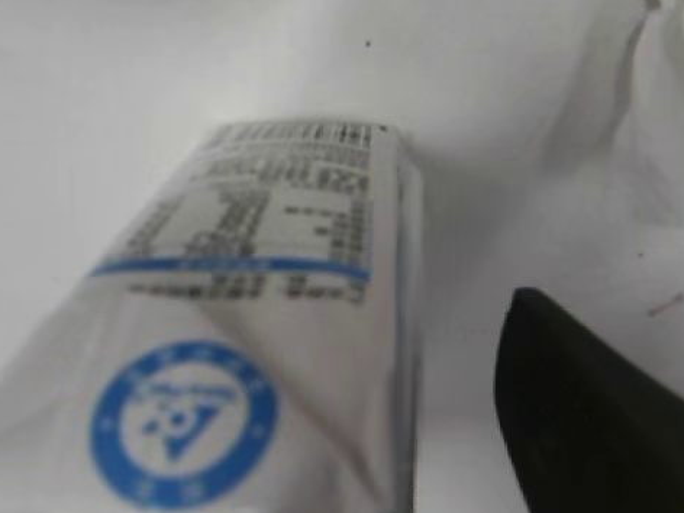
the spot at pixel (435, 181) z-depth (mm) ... 148
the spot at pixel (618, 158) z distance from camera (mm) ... 128
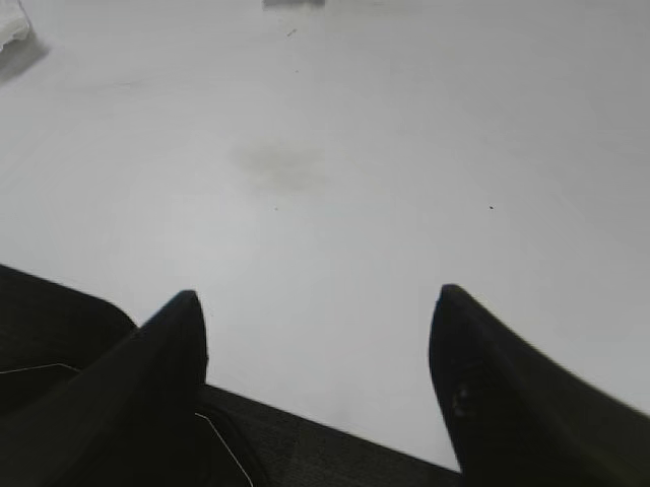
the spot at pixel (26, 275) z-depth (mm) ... 291
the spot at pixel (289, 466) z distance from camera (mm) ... 263
